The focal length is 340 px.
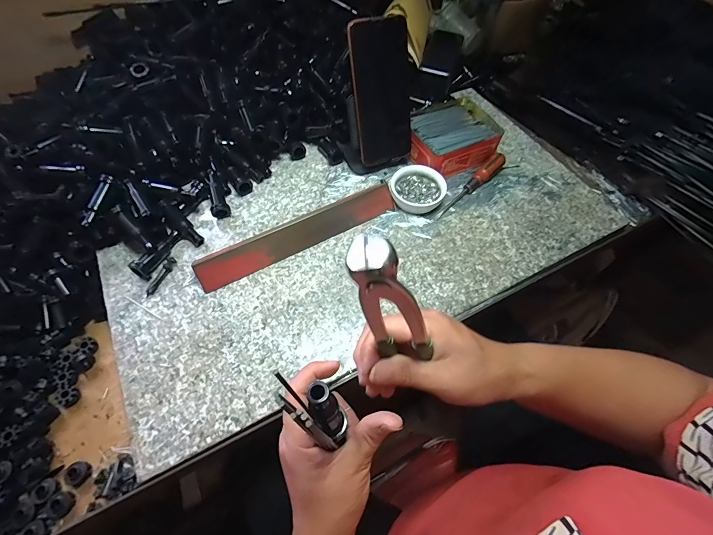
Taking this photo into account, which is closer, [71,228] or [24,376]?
[24,376]

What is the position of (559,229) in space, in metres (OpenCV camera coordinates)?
(0.273, -0.051, 0.465)

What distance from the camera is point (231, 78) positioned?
19.57 inches

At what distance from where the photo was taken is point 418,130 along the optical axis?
505mm

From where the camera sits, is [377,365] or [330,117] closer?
[377,365]

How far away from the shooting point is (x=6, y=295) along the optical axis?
0.36m

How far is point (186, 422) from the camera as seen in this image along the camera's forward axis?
1.062 ft

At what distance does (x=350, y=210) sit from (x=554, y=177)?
1.045 feet

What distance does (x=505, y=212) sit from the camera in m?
0.48

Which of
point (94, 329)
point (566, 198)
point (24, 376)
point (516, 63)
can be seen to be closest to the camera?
point (24, 376)

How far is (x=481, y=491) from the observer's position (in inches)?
13.34

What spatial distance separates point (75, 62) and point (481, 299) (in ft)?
2.25

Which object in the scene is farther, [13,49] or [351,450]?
[13,49]

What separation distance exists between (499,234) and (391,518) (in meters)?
0.41

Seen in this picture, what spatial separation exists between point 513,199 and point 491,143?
0.284 ft

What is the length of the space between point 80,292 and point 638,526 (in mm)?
521

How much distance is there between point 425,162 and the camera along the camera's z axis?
489 millimetres

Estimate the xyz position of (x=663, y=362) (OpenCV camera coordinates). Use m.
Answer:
(0.284, 0.088, 0.318)

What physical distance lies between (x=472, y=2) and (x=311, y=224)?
1.885 feet

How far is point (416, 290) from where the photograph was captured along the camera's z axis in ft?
1.33

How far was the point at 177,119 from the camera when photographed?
48.2 cm

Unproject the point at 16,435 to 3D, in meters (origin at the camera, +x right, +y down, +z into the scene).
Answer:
(-0.312, 0.155, 0.317)

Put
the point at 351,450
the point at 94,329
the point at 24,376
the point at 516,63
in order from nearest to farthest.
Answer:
1. the point at 351,450
2. the point at 24,376
3. the point at 94,329
4. the point at 516,63
